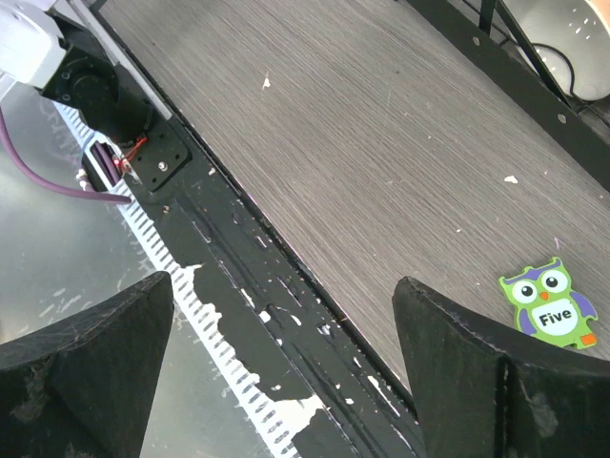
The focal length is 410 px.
The Euclidean distance from the gripper fingertips to the green owl block is 267mm.
